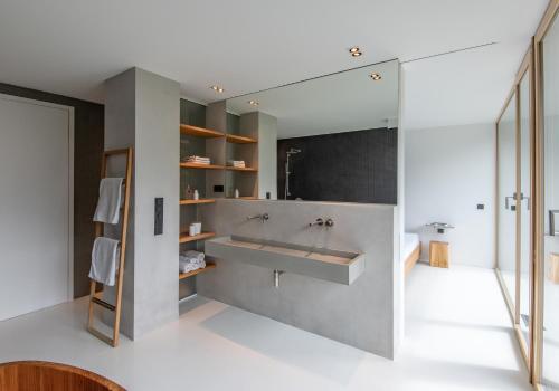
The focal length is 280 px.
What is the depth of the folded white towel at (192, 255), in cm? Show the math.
Endpoints: (182, 252), (204, 256)
Physical size ≈ 27.0 cm
Apparent size = √((204 − 182)² + (256 − 252)²) = 22 px
Depth = focal length × physical size / apparent size = 280 × 27.0 / 22 = 343.6 cm
